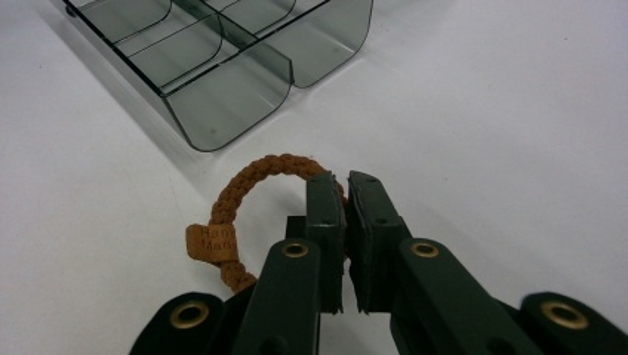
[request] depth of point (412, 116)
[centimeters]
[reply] 16.6
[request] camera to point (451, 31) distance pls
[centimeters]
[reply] 20.3
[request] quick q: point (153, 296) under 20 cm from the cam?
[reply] Yes
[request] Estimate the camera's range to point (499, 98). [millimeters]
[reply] 171
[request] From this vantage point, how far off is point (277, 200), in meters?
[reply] 0.141
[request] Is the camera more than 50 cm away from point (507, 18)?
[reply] No
